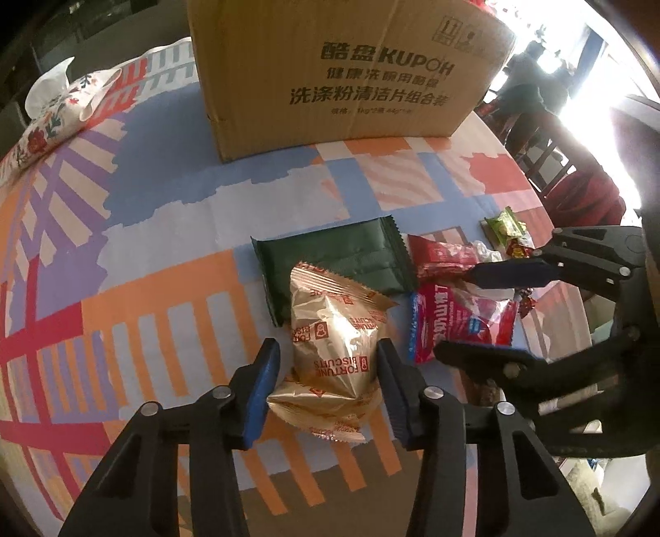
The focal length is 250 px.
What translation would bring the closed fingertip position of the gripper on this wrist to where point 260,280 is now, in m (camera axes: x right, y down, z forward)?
(-0.038, -0.035, 0.011)

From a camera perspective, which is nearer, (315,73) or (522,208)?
(315,73)

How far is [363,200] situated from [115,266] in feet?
0.589

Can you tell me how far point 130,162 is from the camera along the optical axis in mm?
153

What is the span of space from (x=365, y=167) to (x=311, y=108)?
6.3cm

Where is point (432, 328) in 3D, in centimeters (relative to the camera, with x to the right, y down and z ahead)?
(5.8, 2.6, 13.0)

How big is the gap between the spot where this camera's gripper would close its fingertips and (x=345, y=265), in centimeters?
4.7

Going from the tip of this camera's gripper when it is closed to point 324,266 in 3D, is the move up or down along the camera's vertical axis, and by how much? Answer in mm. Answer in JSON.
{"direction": "up", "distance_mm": 43}

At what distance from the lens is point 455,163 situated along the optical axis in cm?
20.1

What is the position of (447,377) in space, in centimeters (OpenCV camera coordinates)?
(7.6, 6.1, 13.9)

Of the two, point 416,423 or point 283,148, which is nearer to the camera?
point 416,423

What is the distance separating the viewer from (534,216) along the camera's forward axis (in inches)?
8.04

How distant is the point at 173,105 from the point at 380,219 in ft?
0.797

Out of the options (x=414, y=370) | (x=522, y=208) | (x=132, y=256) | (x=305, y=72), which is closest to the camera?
(x=414, y=370)

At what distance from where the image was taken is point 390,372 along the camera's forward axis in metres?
0.089

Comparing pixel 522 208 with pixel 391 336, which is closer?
pixel 391 336

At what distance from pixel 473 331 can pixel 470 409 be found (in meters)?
0.068

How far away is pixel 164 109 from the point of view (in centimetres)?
17.7

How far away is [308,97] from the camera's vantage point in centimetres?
12.9

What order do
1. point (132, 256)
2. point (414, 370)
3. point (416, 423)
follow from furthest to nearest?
point (132, 256), point (414, 370), point (416, 423)

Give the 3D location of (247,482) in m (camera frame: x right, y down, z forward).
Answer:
(-0.045, 0.113, 0.104)

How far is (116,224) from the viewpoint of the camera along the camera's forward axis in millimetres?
136

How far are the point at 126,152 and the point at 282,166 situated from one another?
0.516 feet

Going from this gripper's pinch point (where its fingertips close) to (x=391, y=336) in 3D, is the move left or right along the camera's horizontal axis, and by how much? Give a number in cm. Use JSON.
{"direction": "right", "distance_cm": 3.8}

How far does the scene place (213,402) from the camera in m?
0.066

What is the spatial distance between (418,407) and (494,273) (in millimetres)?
107

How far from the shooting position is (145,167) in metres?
0.153
